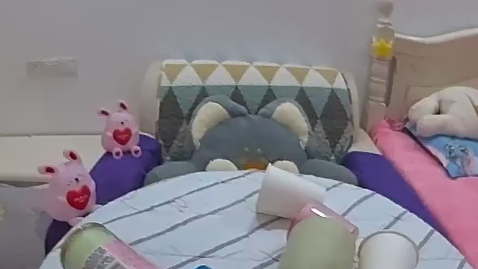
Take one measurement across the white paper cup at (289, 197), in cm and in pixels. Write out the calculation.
Actual span ≈ 6.1 cm
Endpoints: (282, 217), (298, 174)
Apparent span = sqrt((298 - 282)^2 + (217 - 174)^2) = 46 px
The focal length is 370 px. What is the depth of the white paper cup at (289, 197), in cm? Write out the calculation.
Distance from the camera = focal length * actual span / apparent span = 370 * 6.1 / 46 = 49.1 cm
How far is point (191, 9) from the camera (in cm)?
120.3
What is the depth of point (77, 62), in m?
1.33
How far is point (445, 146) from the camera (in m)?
1.02
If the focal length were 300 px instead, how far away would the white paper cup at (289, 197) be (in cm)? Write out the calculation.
Distance from the camera = focal length * actual span / apparent span = 300 * 6.1 / 46 = 39.8 cm
